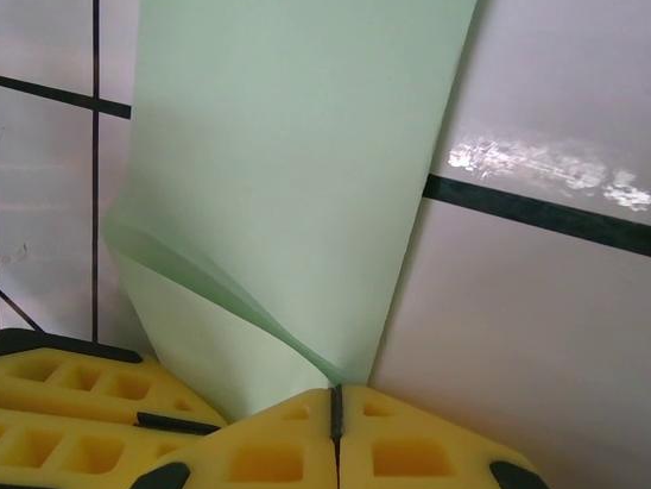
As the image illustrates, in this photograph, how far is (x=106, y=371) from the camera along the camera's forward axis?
0.401ft

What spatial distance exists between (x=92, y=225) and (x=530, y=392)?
5.60 inches

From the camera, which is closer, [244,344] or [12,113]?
[244,344]

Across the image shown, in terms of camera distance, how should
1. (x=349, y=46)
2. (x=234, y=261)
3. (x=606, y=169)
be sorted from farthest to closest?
1. (x=234, y=261)
2. (x=349, y=46)
3. (x=606, y=169)

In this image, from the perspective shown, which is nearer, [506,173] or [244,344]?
[506,173]

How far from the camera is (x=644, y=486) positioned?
0.214 ft

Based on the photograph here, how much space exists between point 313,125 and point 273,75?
0.01 metres

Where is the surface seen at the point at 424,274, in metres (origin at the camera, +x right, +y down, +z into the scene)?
(0.017, 0.005, 0.082)

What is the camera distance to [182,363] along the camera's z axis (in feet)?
0.42

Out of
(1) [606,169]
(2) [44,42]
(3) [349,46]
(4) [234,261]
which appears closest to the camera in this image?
(1) [606,169]

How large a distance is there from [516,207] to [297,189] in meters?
0.04

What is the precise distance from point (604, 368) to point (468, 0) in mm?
58

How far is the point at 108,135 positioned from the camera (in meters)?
0.14

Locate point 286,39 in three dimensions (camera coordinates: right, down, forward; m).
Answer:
(-0.008, -0.041, 0.094)

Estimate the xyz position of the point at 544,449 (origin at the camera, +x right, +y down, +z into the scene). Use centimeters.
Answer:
(3.4, 3.2, 7.3)

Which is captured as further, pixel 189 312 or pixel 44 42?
pixel 44 42

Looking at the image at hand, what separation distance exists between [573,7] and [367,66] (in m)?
0.03

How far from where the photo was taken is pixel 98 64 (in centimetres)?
14.1

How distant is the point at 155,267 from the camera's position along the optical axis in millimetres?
136

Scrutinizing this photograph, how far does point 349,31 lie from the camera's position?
8.4 cm

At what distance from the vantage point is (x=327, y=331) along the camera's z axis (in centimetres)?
9.8

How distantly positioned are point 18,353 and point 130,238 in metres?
0.04

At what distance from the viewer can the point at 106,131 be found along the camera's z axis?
143 millimetres
